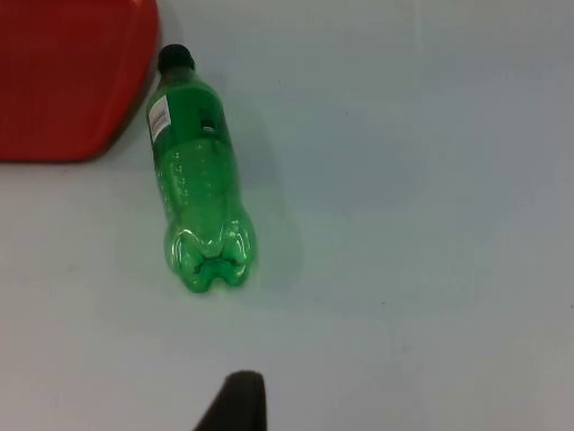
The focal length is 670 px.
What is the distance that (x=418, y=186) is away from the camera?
21.17 inches

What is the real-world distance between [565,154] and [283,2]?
326 mm

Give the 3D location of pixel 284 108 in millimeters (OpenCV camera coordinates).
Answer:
(-2, -95, 602)

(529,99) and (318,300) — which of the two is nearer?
(318,300)

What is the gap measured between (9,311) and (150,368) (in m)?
0.112

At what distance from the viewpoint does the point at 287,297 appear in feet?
1.545

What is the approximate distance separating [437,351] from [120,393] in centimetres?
20.5

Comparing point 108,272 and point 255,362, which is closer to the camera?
point 255,362

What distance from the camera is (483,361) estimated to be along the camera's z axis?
1.424ft

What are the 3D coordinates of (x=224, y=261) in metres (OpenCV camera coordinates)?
(-0.042, 0.031, 0.456)

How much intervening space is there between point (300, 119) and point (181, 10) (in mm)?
207

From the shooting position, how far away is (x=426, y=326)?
45.2 centimetres

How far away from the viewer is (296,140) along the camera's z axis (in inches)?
22.65

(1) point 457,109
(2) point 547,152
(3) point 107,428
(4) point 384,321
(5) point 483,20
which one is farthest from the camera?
(5) point 483,20

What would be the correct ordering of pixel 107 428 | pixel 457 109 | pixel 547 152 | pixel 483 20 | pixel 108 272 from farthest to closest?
1. pixel 483 20
2. pixel 457 109
3. pixel 547 152
4. pixel 108 272
5. pixel 107 428

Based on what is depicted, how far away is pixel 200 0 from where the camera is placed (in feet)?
2.351

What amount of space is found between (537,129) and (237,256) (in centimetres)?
29.2

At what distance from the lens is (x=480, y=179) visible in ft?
1.774

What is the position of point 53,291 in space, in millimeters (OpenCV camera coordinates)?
(-164, 54, 479)

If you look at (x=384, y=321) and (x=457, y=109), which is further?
(x=457, y=109)

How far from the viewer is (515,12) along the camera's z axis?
0.690m

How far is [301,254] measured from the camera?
49.5 centimetres

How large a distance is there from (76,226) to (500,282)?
316 mm
